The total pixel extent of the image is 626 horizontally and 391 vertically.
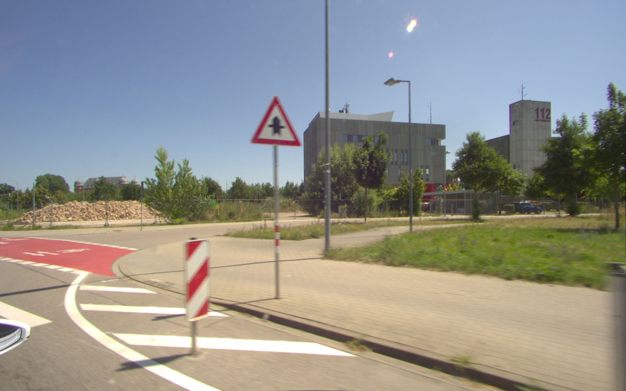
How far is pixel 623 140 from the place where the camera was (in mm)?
15667

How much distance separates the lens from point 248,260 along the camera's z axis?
8.42 meters

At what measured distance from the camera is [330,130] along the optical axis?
8.62 metres

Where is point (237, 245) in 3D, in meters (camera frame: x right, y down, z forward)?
(-2.85, 1.60, 11.98)

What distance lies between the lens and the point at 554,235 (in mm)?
12629

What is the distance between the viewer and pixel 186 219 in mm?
28259

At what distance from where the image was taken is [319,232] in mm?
15400

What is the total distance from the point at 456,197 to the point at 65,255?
4840 cm

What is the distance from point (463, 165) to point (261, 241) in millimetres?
19895

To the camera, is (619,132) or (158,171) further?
(158,171)

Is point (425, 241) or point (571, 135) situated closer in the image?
point (425, 241)

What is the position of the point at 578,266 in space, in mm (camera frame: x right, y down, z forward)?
(5390, 1265, 6499)

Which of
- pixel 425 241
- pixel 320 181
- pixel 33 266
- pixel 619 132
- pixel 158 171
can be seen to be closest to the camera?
pixel 33 266

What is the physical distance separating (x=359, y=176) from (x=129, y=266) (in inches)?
651

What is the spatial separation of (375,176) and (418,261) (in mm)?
15678

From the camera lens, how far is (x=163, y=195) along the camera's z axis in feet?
88.9

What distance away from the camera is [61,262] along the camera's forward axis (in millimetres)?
8780

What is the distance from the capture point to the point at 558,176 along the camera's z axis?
29.5m

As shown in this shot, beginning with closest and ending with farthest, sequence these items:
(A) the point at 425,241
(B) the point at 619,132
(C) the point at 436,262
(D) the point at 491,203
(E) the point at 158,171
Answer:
(C) the point at 436,262 < (A) the point at 425,241 < (B) the point at 619,132 < (E) the point at 158,171 < (D) the point at 491,203

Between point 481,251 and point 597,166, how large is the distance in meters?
12.9

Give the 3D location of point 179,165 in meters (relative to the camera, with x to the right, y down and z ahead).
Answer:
(-11.97, -3.08, 28.63)

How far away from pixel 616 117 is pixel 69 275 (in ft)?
71.5

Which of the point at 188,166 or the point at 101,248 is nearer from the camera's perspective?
the point at 101,248
